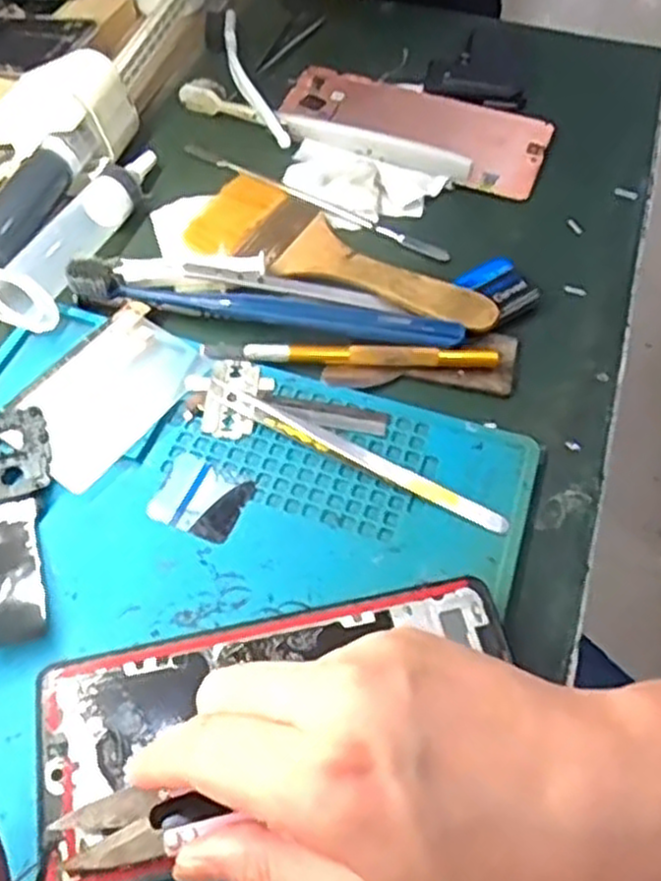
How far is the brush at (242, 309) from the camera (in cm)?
36.9
